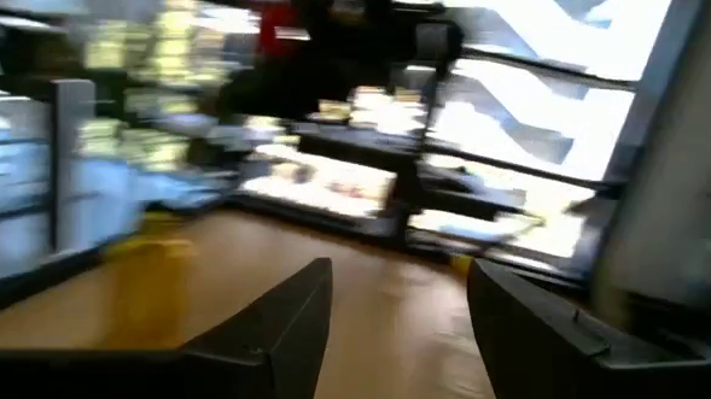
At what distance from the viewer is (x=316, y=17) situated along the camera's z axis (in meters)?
0.387

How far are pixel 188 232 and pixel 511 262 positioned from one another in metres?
0.642

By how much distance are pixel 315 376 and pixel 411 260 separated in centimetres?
70.1

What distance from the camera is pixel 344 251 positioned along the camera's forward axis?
29.51 inches

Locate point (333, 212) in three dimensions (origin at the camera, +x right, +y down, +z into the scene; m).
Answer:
(-0.050, 0.031, 0.905)

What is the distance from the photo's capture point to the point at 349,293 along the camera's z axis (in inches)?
23.43

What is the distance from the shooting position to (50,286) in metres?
0.448

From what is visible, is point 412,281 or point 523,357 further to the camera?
point 412,281

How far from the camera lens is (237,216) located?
802mm

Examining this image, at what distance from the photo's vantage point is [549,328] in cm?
6.5

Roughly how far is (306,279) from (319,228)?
0.747 m

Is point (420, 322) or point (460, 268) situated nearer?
point (420, 322)

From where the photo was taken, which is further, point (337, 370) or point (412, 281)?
point (412, 281)

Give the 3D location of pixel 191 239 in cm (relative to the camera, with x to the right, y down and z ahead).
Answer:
(-27.4, 6.7, 65.3)

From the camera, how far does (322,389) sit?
38.5cm

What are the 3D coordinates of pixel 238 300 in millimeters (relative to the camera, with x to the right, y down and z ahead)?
(-154, 133, 511)

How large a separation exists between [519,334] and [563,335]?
0.035 ft

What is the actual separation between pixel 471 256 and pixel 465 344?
0.300m

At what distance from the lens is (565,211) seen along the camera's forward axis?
2.622 ft

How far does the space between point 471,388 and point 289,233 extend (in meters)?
0.457

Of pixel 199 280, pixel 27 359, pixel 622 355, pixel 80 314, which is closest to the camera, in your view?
pixel 27 359

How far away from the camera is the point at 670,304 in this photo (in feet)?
2.638

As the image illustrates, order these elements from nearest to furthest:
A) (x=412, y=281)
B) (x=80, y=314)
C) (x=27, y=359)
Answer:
1. (x=27, y=359)
2. (x=80, y=314)
3. (x=412, y=281)
